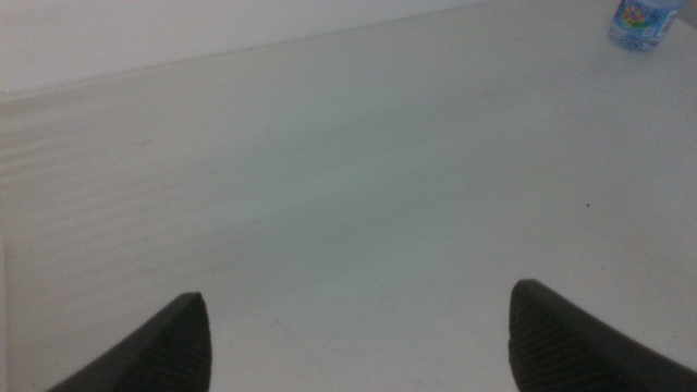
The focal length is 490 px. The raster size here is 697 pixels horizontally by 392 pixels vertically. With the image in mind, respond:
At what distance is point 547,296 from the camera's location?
10.5 centimetres

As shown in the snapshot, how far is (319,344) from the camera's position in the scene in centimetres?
35.6

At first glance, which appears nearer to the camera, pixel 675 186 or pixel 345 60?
pixel 675 186

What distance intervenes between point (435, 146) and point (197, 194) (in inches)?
9.50

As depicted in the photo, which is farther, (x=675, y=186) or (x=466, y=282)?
(x=675, y=186)

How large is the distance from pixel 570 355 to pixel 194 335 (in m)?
0.075

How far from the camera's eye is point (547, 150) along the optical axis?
515 mm

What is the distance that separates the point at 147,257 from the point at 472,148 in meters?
0.327

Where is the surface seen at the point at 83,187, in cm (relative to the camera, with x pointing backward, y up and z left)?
(-44.6, 0.7, 23.8)

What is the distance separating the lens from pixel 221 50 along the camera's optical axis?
57.5 cm

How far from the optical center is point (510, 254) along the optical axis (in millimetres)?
418

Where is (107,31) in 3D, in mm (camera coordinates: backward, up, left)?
(-499, 166, 242)

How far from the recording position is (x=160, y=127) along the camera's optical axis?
507 mm

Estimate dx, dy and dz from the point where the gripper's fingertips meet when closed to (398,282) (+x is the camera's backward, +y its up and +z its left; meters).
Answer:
(-0.276, -0.038, -0.036)

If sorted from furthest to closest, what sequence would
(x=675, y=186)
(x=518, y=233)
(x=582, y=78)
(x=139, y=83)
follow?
(x=582, y=78)
(x=139, y=83)
(x=675, y=186)
(x=518, y=233)

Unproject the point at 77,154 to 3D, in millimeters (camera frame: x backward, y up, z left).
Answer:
(-473, 40, 257)

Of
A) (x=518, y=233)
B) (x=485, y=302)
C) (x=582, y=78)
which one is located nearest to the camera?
(x=485, y=302)

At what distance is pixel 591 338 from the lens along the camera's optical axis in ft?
0.288

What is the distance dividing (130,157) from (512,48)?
490 millimetres

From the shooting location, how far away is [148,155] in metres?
0.479

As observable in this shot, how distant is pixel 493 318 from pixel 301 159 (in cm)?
23.4

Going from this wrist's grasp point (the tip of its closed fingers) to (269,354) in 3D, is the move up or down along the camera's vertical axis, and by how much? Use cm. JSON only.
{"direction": "down", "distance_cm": 8.1}

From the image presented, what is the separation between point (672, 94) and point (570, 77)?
0.392ft

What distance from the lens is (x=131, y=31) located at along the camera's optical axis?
0.509 meters

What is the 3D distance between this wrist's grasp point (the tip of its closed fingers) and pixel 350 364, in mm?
244

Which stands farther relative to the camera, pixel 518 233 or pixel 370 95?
pixel 370 95

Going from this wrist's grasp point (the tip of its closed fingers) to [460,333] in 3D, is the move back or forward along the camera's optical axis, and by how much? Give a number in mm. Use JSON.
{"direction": "forward", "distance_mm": 248}
